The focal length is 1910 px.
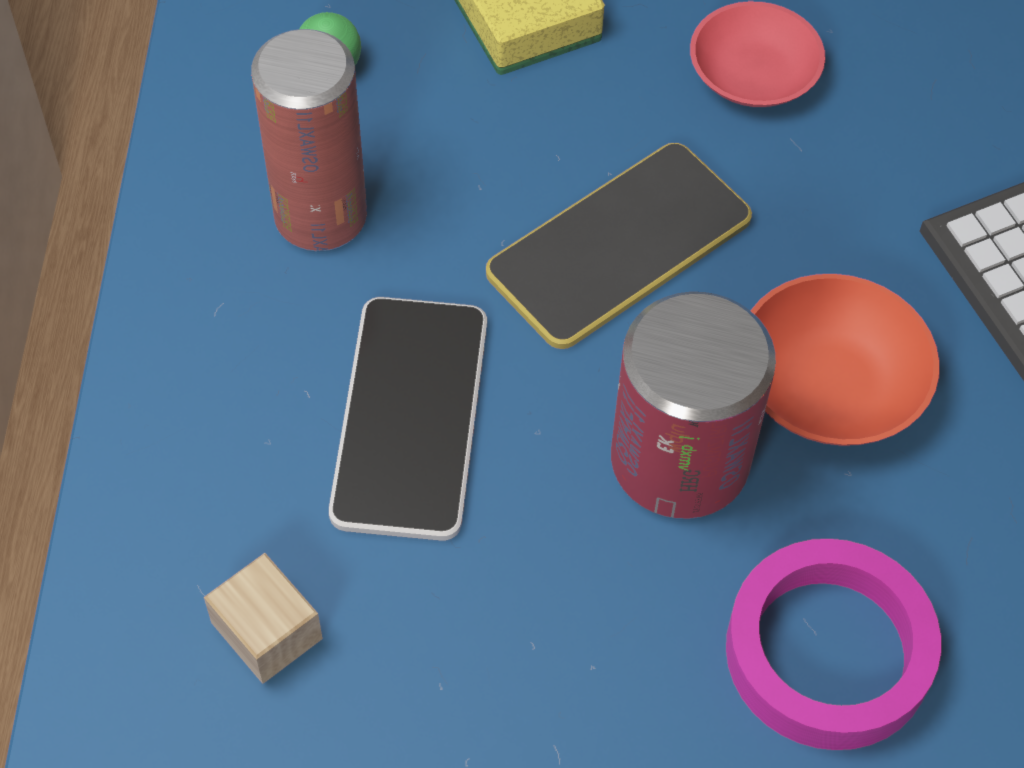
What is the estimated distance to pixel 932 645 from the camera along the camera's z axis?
0.936 metres

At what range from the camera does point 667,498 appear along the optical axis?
0.976 meters

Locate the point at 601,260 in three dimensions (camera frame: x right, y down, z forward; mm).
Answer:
(50, -69, 1071)

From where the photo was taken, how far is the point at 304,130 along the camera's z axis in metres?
0.984

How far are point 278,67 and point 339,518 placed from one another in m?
0.234

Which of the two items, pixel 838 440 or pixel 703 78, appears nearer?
pixel 838 440

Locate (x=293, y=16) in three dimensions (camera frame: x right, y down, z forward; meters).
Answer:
(-0.134, -0.226, 1.172)

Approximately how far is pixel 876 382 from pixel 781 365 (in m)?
0.052

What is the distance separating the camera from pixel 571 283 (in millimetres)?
1063

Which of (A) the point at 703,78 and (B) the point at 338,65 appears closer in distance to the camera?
(B) the point at 338,65

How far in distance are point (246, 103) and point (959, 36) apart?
43.6 cm

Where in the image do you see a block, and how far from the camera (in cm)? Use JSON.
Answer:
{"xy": [263, 617], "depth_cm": 92.9}

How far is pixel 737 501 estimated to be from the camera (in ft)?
3.291

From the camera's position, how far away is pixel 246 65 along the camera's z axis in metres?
1.152

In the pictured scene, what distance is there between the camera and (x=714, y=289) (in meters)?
1.072

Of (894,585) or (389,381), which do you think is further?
(389,381)

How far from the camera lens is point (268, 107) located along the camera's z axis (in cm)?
97.8

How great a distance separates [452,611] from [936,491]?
264mm
